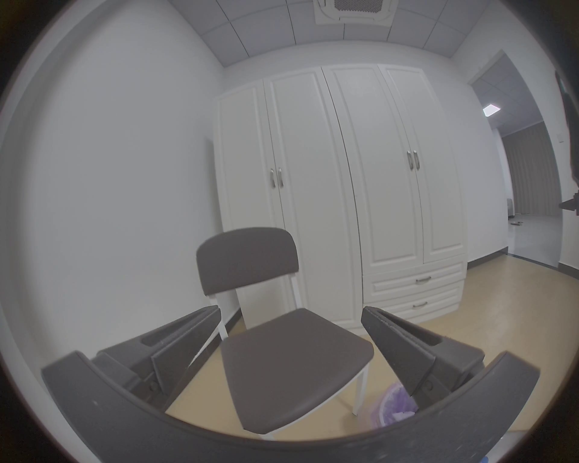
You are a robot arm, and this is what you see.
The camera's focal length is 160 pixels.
how far apart the surface at (321, 137) and the surface at (262, 222)
Answer in centimetres. Roughly is fine. Reply in plain English.
The vector from the surface at (321, 137) to the surface at (262, 222) has a length of 59 cm.

Tell which is farther away: the surface at (335, 216) or the surface at (249, 309). Reply in plain English.
Of the surface at (335, 216) and the surface at (249, 309), the more distant from the viewpoint is the surface at (249, 309).

If you measured straight from the surface at (295, 373) to the surface at (244, 354) with a ruler, what would you get? Answer in centimetres. Roughly is fine. Reply in plain English.
In the real scene, the surface at (295, 373) and the surface at (244, 354) are separated by 17 cm, point to point.

State how much farther from the camera the surface at (321, 137) is than the surface at (244, 354). Answer in centimetres. Roughly is fine. Reply in plain English.
The additional distance from the camera to the surface at (321, 137), beyond the surface at (244, 354), is 39 cm.

From where this photo was taken, how far away is the surface at (354, 308)? Answer in centimetres. Roughly is fine. Reply in plain English.
The estimated depth of the surface at (354, 308) from the camera is 85 cm.

The surface at (262, 222) is how far from the camera? Answer in centimetres. Roughly is fine. Reply in plain English.
From the viewpoint of this photo, the surface at (262, 222) is 89 cm away.

Estimate how far from the lens the surface at (295, 373) is. Answer in centimetres. Roughly is fine. Reply in plain English.
The range from the camera to the surface at (295, 373) is 31 cm.

